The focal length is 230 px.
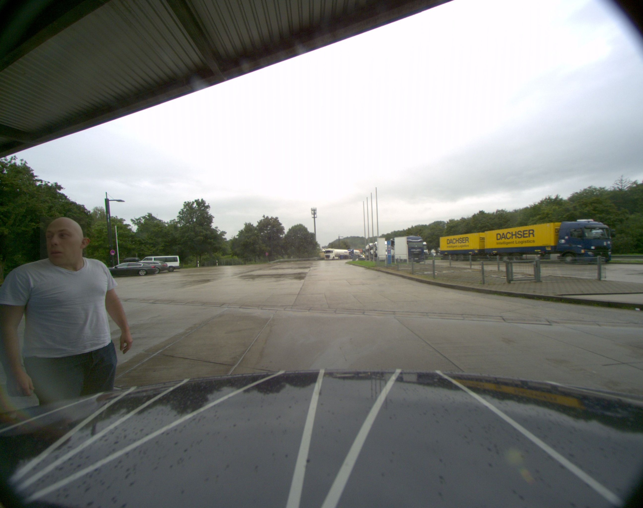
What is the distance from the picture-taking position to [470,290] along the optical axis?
8511 millimetres

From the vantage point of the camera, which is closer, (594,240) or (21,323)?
(21,323)

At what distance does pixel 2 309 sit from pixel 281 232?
194ft

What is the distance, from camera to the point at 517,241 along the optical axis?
82.3 ft

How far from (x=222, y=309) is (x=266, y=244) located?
170ft

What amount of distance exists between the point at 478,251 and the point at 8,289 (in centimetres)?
3703

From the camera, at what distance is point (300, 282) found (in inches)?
543

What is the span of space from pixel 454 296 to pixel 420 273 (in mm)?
6309

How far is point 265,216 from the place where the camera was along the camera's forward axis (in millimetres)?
62019

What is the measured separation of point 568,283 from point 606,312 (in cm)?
428

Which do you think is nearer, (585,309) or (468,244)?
(585,309)

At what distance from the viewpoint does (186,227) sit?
137 feet

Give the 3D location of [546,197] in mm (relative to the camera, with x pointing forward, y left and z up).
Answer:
(40736, -40448, 10613)

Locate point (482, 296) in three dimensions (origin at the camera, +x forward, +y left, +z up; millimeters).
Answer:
(7968, -5627, -1420)

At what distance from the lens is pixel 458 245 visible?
112ft

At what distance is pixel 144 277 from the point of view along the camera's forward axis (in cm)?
2118

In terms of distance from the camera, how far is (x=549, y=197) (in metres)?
40.0

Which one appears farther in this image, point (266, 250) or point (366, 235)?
point (266, 250)

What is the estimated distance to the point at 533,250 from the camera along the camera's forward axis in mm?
23639

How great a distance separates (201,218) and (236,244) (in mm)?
16071

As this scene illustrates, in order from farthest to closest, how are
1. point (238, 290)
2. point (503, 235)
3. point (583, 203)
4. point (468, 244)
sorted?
1. point (583, 203)
2. point (468, 244)
3. point (503, 235)
4. point (238, 290)

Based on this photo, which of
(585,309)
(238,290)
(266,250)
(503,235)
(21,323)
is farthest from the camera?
(266,250)

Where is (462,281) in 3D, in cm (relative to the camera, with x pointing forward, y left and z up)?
(1029, -637, -115)
